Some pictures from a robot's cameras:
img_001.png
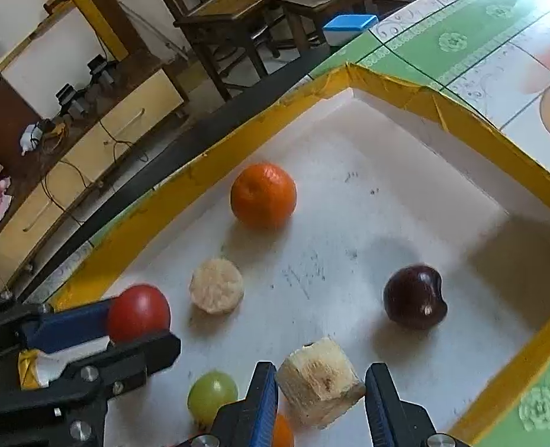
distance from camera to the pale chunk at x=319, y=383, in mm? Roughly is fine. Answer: It's about 102 millimetres away.
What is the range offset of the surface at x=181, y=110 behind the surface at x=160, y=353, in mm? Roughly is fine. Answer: Roughly 1541 millimetres.
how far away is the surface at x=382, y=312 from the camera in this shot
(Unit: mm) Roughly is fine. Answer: Roughly 166 millimetres.
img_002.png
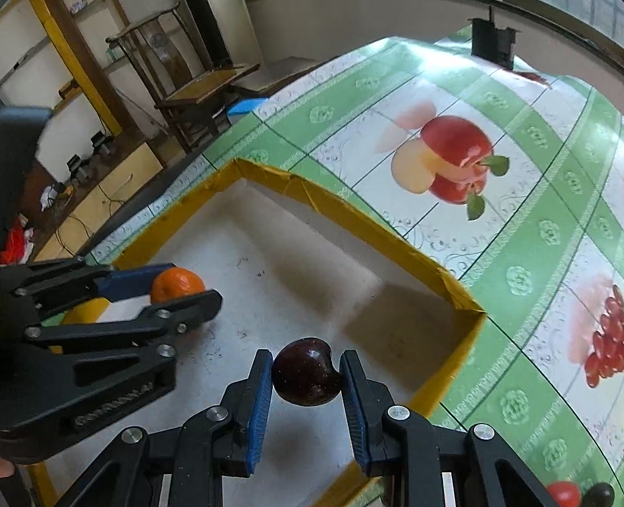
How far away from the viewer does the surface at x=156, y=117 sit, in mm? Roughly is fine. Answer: Close to 1594 millimetres.
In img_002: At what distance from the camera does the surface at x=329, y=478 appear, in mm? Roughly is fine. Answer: Its depth is about 113 millimetres.
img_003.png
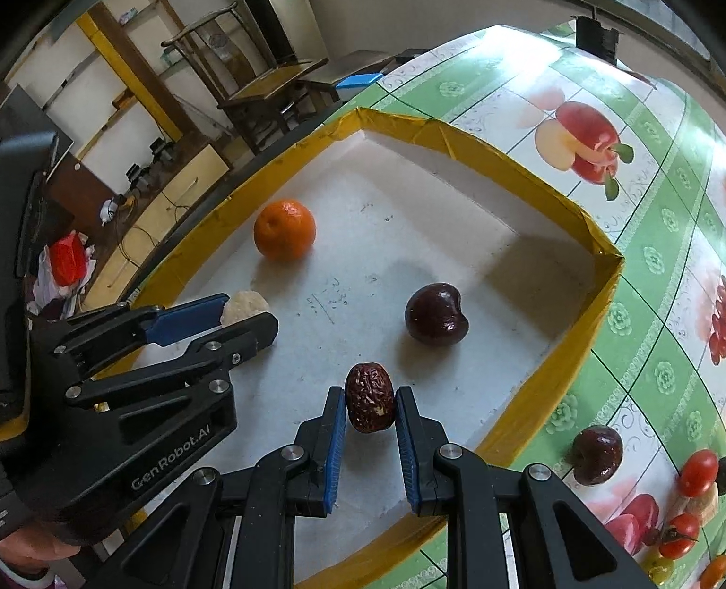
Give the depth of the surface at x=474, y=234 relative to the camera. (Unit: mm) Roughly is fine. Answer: About 155 millimetres from the camera.
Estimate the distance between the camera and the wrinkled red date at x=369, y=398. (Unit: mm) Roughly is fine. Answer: Roughly 107 millimetres.
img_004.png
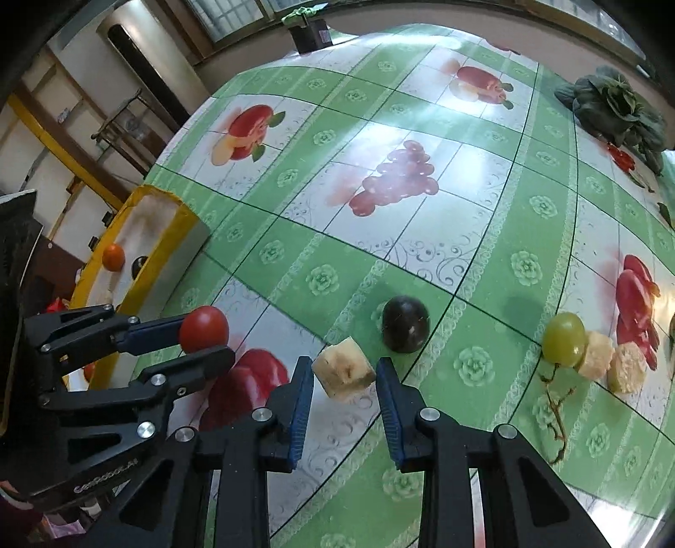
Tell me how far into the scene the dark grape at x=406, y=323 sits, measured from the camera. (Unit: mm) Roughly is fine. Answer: Estimated at 116 millimetres.
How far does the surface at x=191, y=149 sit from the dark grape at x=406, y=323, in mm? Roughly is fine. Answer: Around 344 millimetres.
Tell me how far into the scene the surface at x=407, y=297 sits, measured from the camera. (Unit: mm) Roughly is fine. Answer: Somewhere near 122 millimetres.
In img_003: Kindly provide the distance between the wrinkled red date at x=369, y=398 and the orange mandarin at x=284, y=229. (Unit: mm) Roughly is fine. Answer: Looks like 97 millimetres.
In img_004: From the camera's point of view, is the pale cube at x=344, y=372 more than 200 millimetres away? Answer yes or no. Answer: No.
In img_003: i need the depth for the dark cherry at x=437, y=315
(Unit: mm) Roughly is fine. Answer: Approximately 122 millimetres.
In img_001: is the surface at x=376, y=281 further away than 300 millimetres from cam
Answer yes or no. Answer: No.
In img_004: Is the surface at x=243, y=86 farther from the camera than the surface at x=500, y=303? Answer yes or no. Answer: Yes.
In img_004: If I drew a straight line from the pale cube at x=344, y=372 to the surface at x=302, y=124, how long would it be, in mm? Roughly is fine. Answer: Somewhere around 248 millimetres.
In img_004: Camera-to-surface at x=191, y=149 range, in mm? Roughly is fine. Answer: The depth is 264 millimetres.
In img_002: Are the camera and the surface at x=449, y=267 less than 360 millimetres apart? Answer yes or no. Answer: Yes.
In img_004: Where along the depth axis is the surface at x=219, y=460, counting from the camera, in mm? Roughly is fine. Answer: 62 millimetres, roughly.
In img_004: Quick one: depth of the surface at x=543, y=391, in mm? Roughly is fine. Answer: Roughly 99 millimetres.
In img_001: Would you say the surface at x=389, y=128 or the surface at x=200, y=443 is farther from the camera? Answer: Farther: the surface at x=389, y=128
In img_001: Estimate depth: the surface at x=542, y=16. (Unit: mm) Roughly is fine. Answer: The depth is 192 millimetres.
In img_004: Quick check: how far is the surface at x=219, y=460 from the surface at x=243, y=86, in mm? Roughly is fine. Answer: roughly 413 millimetres
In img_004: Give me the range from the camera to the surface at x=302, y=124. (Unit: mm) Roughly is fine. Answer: The camera is 226 millimetres from the surface at x=302, y=124.
